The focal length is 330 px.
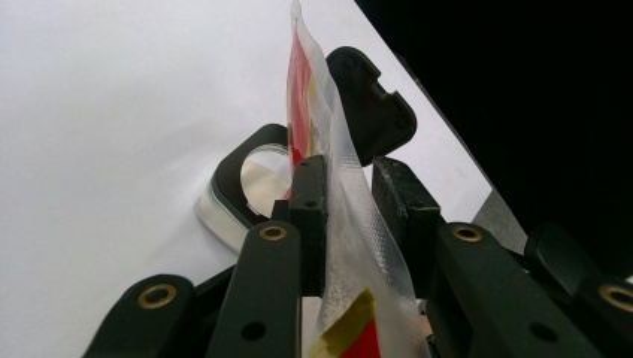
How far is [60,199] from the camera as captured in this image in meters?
0.229

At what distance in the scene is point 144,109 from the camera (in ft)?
0.911

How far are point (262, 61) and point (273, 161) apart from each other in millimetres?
117

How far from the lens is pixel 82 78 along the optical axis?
10.32 inches

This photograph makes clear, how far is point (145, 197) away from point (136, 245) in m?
0.038

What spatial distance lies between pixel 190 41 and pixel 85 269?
0.225 metres

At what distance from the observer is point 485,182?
47.2cm

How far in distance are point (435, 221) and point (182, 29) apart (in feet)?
1.089

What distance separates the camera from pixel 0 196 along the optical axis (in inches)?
8.44

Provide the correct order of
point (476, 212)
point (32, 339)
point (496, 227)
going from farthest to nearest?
point (496, 227)
point (476, 212)
point (32, 339)

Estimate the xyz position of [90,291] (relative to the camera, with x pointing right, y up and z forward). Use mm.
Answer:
(-156, -77, 221)

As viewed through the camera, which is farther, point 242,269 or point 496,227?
point 496,227

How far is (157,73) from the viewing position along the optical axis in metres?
0.294

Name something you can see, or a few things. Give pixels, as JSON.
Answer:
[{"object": "packet", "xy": [329, 149]}, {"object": "shallow metal tin", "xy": [247, 185]}]

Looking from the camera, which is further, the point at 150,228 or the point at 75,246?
the point at 150,228

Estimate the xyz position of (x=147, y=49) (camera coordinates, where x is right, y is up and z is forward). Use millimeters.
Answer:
(-156, 119, 296)

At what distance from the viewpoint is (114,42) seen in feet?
0.931

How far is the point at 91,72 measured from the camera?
0.876ft
